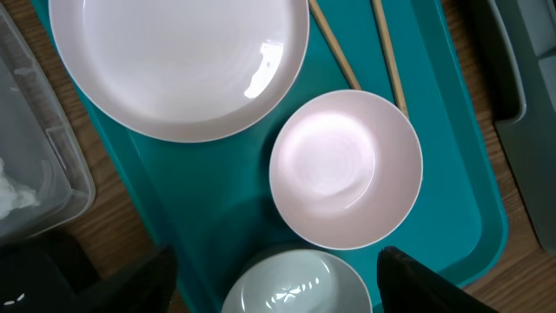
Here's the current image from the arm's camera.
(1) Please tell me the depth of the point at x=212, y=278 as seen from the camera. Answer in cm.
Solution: 25.0 cm
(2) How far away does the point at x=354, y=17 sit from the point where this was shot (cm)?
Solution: 24.9 cm
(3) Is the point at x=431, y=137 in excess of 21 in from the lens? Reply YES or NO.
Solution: NO
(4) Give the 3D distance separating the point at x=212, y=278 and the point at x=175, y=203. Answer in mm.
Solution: 75 mm
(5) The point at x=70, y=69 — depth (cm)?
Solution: 19.9 cm
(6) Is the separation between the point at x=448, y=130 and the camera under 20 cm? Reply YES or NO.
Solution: NO
